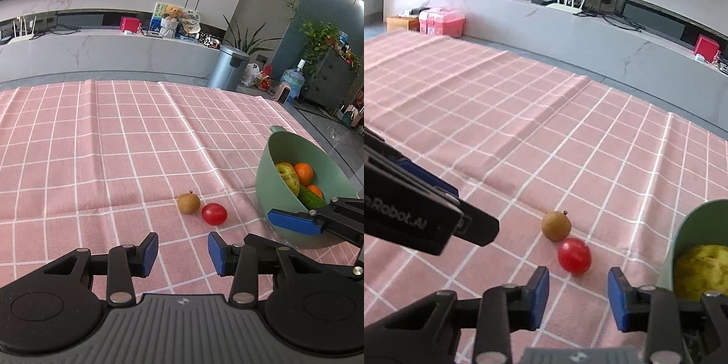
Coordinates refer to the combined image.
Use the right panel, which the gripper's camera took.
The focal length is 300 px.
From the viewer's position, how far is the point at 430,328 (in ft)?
0.216

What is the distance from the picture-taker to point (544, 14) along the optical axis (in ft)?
5.147

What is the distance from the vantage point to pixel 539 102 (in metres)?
0.431

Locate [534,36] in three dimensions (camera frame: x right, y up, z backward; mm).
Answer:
(-91, 896, -1680)

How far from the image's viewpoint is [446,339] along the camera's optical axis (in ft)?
0.224

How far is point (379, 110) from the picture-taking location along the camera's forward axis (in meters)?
0.360

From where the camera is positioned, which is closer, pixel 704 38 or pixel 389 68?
pixel 389 68

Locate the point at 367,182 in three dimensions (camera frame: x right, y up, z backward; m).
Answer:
(-0.054, 0.001, -0.078)

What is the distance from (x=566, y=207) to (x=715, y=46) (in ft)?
5.329

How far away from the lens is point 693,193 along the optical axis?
1.106 ft

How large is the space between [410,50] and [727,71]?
1.551 metres

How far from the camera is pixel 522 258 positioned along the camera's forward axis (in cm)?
23.7

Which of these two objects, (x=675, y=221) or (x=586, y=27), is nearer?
(x=675, y=221)

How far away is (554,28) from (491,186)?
1.598m

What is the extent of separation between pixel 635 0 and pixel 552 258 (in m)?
1.871

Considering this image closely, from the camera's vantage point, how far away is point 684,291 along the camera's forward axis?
18.2 cm

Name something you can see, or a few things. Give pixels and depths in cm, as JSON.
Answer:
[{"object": "yellow-green pear", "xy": [709, 273], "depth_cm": 17.3}, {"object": "red tomato", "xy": [574, 255], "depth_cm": 22.3}, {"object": "pink checked tablecloth", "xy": [544, 125], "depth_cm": 38.5}, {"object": "brown fruit", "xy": [555, 226], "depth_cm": 24.3}]

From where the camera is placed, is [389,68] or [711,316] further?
[389,68]
